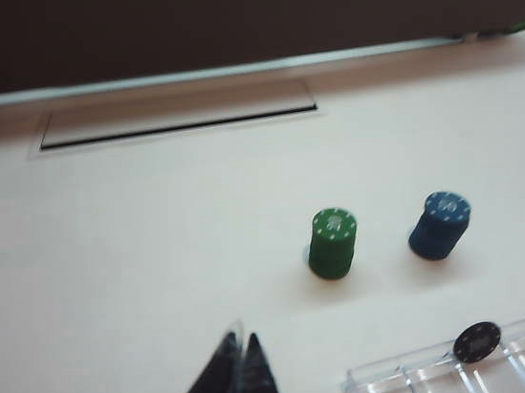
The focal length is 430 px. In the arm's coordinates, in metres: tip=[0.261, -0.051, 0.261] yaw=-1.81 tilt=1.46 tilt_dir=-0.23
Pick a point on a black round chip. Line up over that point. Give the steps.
Black round chip: at (479, 338)
Where the gripper would land: below the picture
Offset right in the picture ≈ 0.136 m
Offset up in the picture ≈ 0.136 m
Picture right, in the arm's axes = (cos(yaw), sin(yaw)) = (cos(-1.81), sin(-1.81)) = (-0.237, -0.972)
Picture up, in the arm's axes = (-sin(yaw), cos(yaw)) = (0.972, -0.237)
Move = offset right * picture right + offset up * picture up = 0.136 * (-0.237, -0.972) + 0.136 * (0.972, -0.237) = (0.100, -0.164) m
New position = tip + move = (0.261, -0.051) + (0.100, -0.164) = (0.361, -0.215) m
Distance to move = sqrt(0.100^2 + (-0.164)^2) = 0.192 m
Lined up to begin with (within 0.02 m)? 0.192 >= 0.02, so no
